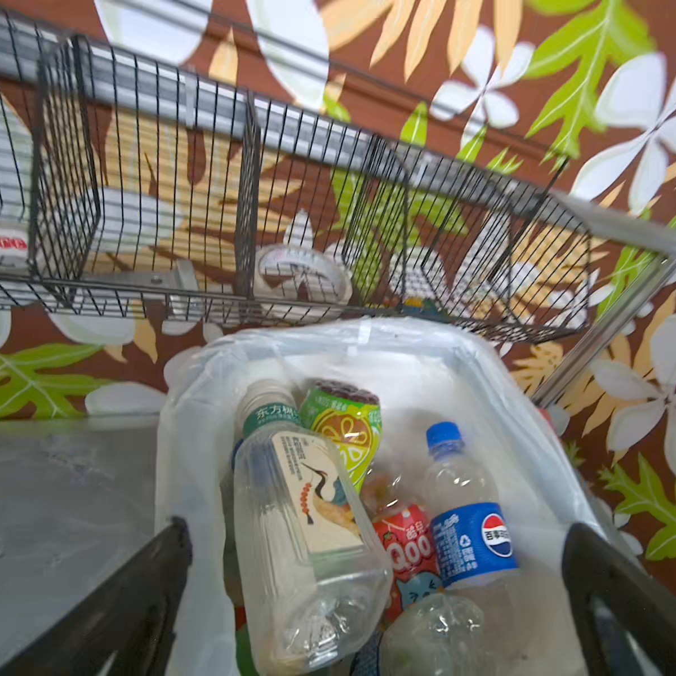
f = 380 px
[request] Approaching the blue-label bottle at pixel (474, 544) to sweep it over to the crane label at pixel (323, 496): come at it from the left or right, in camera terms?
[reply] Right.
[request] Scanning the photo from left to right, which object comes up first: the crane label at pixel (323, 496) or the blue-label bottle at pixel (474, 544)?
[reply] The crane label.
